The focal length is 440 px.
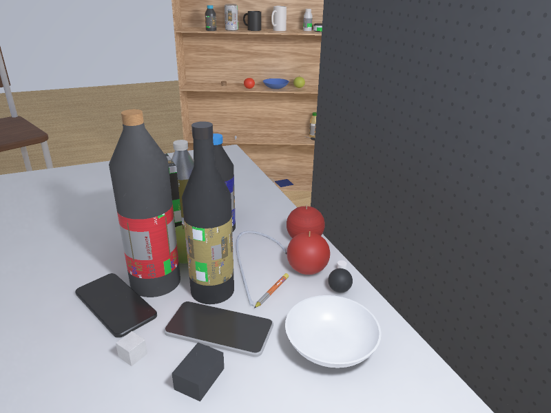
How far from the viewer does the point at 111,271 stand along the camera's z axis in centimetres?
81.6

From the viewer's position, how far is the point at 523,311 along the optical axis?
0.850m

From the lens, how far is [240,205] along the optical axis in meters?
1.049

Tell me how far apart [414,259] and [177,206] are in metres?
0.633

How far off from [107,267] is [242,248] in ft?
0.847

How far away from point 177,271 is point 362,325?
0.328 metres

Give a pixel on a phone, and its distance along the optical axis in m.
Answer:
[220, 328], 0.681 m

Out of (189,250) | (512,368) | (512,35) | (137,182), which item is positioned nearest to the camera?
(137,182)

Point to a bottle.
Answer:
(208, 223)

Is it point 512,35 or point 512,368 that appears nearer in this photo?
point 512,35

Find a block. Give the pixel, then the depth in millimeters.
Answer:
[198, 371], 580 millimeters

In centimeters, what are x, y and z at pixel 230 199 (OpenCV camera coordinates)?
(-7.0, -1.1, 68.1)

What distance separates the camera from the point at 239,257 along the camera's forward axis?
855 millimetres

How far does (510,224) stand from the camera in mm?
843

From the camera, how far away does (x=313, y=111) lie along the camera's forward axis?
8.349 ft

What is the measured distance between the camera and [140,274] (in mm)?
733

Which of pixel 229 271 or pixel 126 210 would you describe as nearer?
pixel 126 210

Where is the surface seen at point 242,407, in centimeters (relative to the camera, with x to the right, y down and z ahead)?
(-4.2, 26.0, 57.0)

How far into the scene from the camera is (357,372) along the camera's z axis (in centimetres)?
62.3

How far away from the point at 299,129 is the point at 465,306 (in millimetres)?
1766
